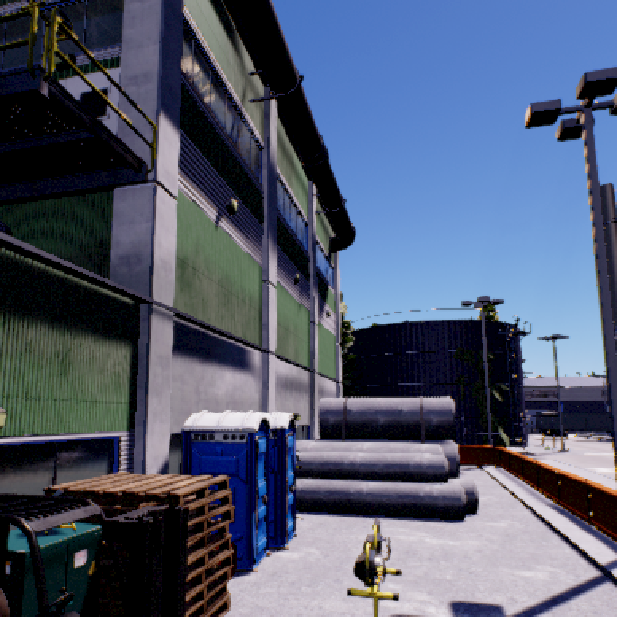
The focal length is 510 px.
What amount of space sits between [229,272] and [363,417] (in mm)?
9818

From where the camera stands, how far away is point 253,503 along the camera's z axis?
372 inches

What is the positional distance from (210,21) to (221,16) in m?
1.13

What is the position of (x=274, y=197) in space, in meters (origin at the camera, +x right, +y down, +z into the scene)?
(-1.34, -4.06, 19.23)

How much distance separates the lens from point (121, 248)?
33.0 ft

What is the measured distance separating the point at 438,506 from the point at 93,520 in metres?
11.0

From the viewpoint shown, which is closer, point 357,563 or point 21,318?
point 357,563

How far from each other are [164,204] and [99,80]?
3375 millimetres

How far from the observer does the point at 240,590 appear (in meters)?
8.24

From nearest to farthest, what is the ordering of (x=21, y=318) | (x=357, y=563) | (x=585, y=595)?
(x=357, y=563), (x=21, y=318), (x=585, y=595)

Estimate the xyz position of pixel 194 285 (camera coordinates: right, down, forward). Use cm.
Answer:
(-279, -53, 1223)

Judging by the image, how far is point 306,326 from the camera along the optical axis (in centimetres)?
2459

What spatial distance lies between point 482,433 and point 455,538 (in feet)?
118

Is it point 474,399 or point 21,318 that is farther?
point 474,399

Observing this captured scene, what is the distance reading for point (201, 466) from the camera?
9.75m

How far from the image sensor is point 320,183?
23683mm

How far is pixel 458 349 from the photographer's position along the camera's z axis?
164 ft

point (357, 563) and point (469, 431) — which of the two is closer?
point (357, 563)

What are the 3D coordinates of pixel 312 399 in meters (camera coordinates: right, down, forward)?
(0.13, 4.54, 24.72)

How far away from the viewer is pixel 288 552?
10696 mm

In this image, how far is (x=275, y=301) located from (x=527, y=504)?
35.3 ft

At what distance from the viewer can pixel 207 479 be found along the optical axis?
7723 millimetres

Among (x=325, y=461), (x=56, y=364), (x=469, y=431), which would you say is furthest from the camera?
(x=469, y=431)
